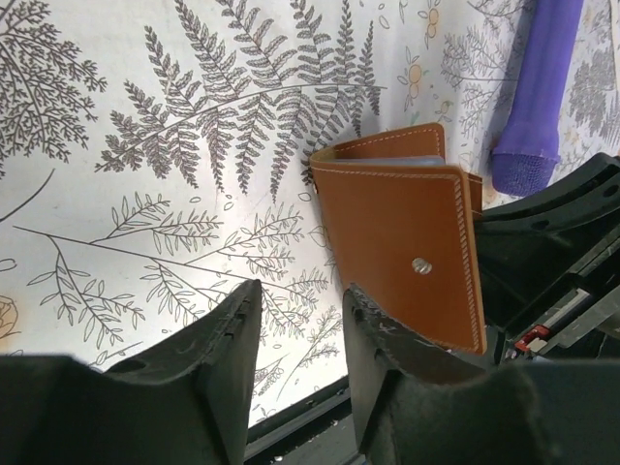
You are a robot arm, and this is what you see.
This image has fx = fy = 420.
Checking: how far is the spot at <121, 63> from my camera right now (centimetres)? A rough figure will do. The spot at <121, 63> has a depth from the camera of 15 centimetres.
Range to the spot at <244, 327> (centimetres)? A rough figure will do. The z-distance from the camera to the spot at <244, 327> is 10 centimetres.
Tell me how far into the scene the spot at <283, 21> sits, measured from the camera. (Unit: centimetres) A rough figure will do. The estimated depth of the spot at <283, 21> from the camera is 19 centimetres.
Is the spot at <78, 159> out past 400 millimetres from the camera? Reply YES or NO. NO
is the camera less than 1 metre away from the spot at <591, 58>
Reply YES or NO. YES
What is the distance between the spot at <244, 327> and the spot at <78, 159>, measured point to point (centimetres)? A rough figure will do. The estimated distance from the spot at <78, 159> to the spot at <244, 327> is 9 centimetres.
